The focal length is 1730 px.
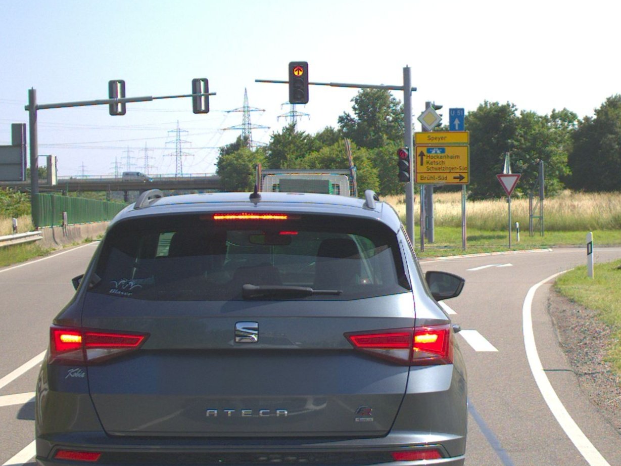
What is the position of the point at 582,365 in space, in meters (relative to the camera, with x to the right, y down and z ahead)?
(2.76, 1.34, 17.52)

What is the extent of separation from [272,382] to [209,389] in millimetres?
241

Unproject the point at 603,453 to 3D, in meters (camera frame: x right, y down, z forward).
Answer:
(1.88, 1.41, 11.09)

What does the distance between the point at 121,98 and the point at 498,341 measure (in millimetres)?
49392

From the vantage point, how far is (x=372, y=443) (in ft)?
21.7

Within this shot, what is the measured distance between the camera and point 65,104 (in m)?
68.1

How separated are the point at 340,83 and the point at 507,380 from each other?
139ft

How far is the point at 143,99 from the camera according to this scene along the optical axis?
68170mm

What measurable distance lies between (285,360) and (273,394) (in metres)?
0.14

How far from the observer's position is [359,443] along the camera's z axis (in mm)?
6640

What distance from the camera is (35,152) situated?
6144 centimetres

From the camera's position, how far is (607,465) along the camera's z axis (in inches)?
414

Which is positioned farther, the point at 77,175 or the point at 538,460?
the point at 77,175

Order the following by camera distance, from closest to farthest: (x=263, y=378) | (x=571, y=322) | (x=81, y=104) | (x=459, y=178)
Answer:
(x=263, y=378) → (x=571, y=322) → (x=459, y=178) → (x=81, y=104)

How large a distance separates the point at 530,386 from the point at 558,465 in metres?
4.92

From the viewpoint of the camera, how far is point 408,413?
6636mm

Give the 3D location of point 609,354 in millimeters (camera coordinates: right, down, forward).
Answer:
(3333, 1347, 19192)

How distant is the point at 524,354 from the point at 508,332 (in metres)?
3.05

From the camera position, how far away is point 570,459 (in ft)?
35.5

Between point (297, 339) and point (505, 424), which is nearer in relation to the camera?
point (297, 339)

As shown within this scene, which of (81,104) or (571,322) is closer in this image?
(571,322)

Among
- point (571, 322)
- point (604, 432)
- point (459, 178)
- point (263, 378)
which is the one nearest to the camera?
point (263, 378)

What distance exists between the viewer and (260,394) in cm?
667
